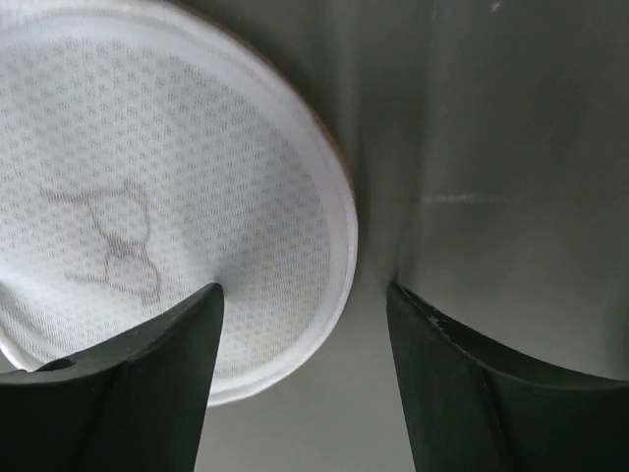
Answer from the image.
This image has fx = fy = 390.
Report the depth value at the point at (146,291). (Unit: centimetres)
15.8 centimetres.
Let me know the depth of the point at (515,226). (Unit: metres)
0.134 metres.
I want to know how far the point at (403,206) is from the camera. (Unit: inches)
5.2 inches.
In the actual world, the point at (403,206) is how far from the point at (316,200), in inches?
1.2 inches.
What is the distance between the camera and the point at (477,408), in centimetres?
7.0 centimetres.
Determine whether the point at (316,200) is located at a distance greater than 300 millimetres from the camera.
Nope.
